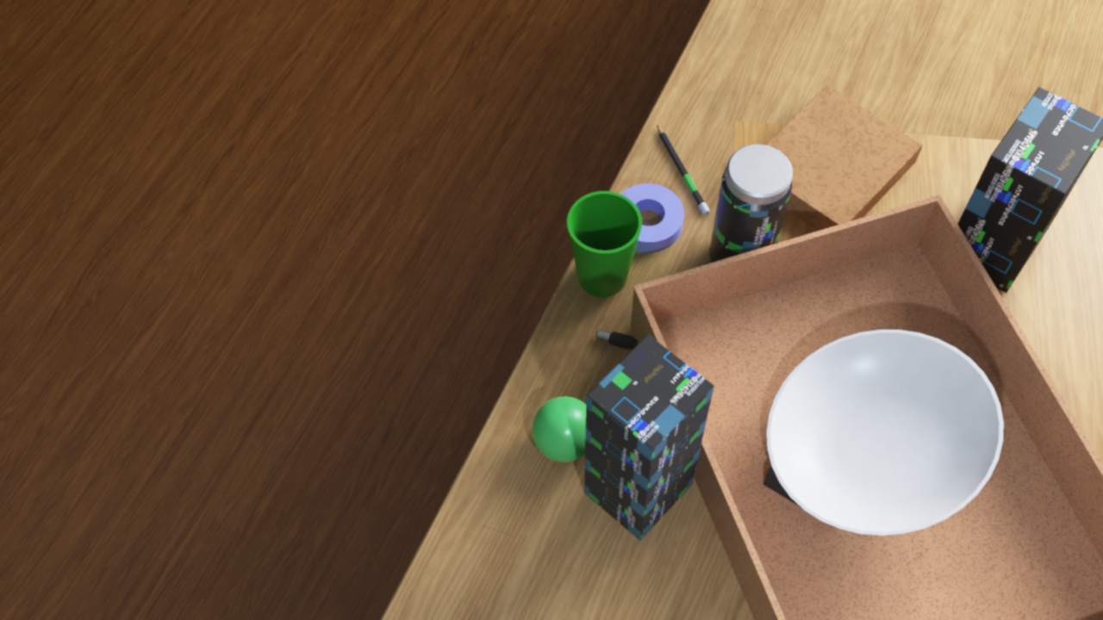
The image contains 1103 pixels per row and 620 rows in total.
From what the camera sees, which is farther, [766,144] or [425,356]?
[425,356]

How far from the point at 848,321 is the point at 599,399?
0.352 m

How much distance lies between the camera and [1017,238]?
109.9 centimetres

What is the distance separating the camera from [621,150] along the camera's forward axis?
2183 mm

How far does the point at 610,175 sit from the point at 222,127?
707mm

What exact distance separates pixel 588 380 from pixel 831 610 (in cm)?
29.2

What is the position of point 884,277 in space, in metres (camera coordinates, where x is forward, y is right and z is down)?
(1.171, 0.317, -0.031)

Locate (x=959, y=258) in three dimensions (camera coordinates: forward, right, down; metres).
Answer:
(1.119, 0.371, -0.047)

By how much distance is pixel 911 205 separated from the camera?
3.693 feet

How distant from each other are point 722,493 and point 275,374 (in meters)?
1.139

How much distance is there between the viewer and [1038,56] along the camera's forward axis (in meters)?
1.309

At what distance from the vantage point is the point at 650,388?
903 mm

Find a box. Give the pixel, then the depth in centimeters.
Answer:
(1028,182), 104.0 centimeters

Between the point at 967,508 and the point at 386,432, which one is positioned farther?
the point at 386,432

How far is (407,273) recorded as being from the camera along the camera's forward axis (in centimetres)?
206.2

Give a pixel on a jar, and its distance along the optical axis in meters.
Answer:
[750,201], 1.059 meters

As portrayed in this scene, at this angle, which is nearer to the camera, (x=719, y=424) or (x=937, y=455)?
(x=937, y=455)

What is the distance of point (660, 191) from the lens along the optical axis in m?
1.206

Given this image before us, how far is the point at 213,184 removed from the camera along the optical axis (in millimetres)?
2159
